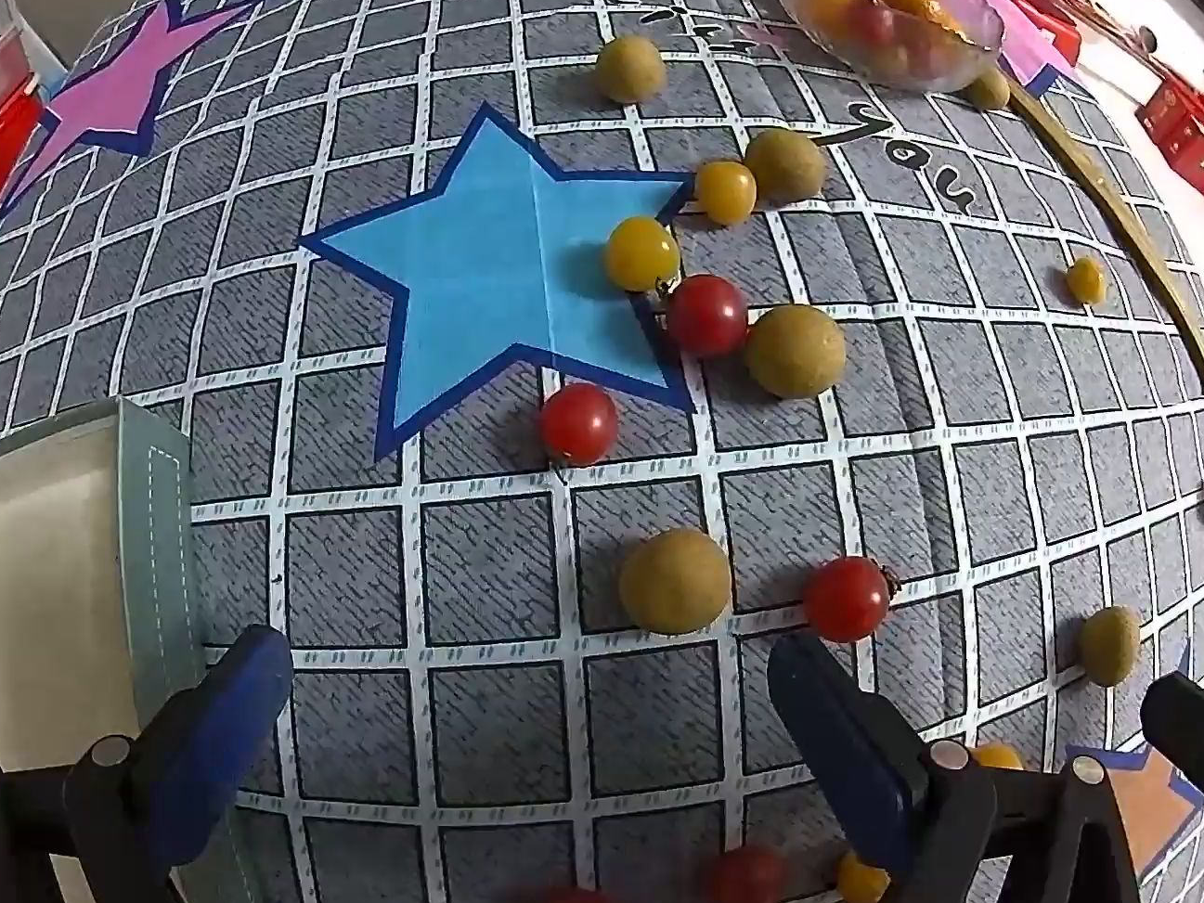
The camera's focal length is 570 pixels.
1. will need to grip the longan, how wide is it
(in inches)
About 1.0 inches
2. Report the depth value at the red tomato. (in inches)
About 4.6 inches
